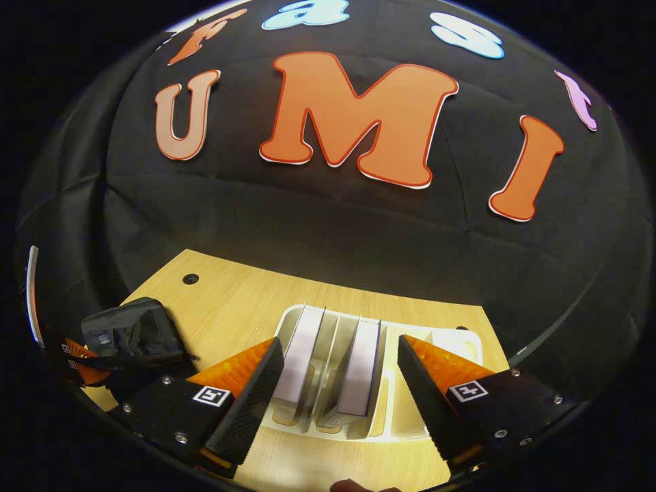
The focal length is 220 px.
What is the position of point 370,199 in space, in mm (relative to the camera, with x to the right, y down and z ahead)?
(82, -104, 418)

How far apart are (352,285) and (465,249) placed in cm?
32.3

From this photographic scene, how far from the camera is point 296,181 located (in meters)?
0.432

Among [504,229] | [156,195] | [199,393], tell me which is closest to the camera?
[199,393]

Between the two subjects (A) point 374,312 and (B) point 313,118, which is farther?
(A) point 374,312

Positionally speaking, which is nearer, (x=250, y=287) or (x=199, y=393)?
(x=199, y=393)

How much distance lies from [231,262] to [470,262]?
0.690 meters

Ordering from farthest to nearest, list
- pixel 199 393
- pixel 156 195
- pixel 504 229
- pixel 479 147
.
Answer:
pixel 156 195, pixel 504 229, pixel 479 147, pixel 199 393

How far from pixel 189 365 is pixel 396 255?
515mm

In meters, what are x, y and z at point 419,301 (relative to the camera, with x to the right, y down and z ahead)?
(0.268, 0.182, 0.590)

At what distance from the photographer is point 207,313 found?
45.6 centimetres

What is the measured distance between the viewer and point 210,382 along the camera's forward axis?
0.075 m

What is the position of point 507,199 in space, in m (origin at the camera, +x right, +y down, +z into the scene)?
(0.361, -0.111, 0.326)

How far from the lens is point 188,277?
56.2cm

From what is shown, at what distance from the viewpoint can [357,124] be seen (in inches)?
12.70

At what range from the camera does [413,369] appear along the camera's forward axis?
0.099 meters

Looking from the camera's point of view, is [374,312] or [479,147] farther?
[374,312]

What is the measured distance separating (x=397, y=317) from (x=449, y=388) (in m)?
0.503

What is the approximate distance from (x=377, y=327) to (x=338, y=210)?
292 mm

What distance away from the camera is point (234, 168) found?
1.452 ft

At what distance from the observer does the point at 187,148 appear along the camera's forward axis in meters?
0.423

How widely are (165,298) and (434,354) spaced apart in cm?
62.4

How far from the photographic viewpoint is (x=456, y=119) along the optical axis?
0.269m
